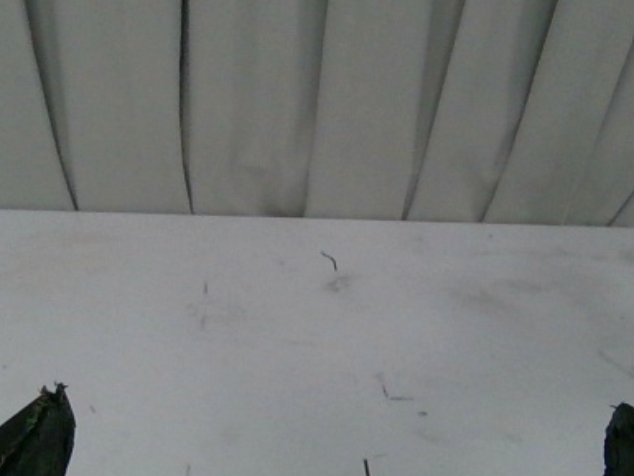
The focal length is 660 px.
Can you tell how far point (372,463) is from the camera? 42.2 centimeters
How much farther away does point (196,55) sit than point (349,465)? 17.1 centimeters
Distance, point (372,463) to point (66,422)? 35.4 centimeters
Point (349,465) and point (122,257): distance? 30.9 centimeters
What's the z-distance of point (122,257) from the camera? 61.2 centimeters
